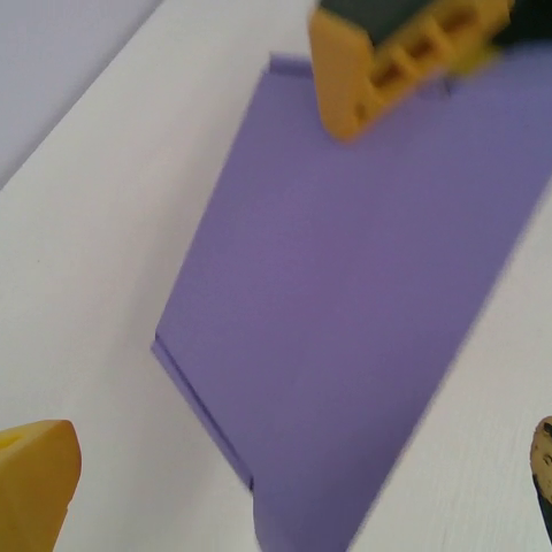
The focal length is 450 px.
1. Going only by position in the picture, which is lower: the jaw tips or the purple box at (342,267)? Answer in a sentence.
In the picture, the jaw tips appear lower than the purple box at (342,267).
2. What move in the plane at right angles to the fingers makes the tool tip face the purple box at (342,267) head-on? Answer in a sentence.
In the plane perpendicular to the gripper's axis, the tool must move to align with the purple box by 1.1 cm to the right and 0.9 cm up.
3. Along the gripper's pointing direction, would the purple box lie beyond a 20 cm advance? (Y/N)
N
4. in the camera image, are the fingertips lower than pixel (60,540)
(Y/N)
N.
